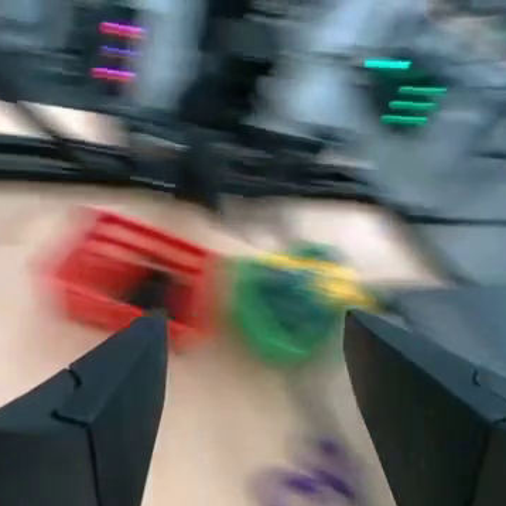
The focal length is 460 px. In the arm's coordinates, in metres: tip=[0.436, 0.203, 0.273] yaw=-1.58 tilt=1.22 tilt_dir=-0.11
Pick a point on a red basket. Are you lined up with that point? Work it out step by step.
Red basket: pixel (127, 276)
Going straight down, the gripper lands: below the image
Offset right in the image ≈ -0.032 m
Offset up in the image ≈ 0.281 m
Image right, in the arm's axes = (cos(yaw), sin(yaw)) = (cos(-1.58), sin(-1.58)) = (-0.009, -1.000)
Image up, in the arm's axes = (-sin(yaw), cos(yaw)) = (1.000, -0.009)
Move = offset right * image right + offset up * image up = -0.032 * (-0.009, -1.000) + 0.281 * (1.000, -0.009) = (0.281, 0.029) m
Target = tip + move = (0.436, 0.203) + (0.281, 0.029) = (0.717, 0.232) m
Length of the move = sqrt(0.281^2 + 0.029^2) = 0.282 m
Lined up (within 0.02 m)? 0.282 >= 0.02, so no
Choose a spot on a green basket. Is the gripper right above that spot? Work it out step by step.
Green basket: pixel (291, 306)
Going straight down, the gripper lands: below the image
Offset right in the image ≈ 0.130 m
Offset up in the image ≈ 0.236 m
Image right, in the arm's axes = (cos(yaw), sin(yaw)) = (cos(-1.58), sin(-1.58)) = (-0.009, -1.000)
Image up, in the arm's axes = (-sin(yaw), cos(yaw)) = (1.000, -0.009)
Move = offset right * image right + offset up * image up = 0.130 * (-0.009, -1.000) + 0.236 * (1.000, -0.009) = (0.235, -0.132) m
Target = tip + move = (0.436, 0.203) + (0.235, -0.132) = (0.671, 0.071) m
Length of the move = sqrt(0.235^2 + (-0.132)^2) = 0.270 m
Lined up (within 0.02 m)? 0.270 >= 0.02, so no
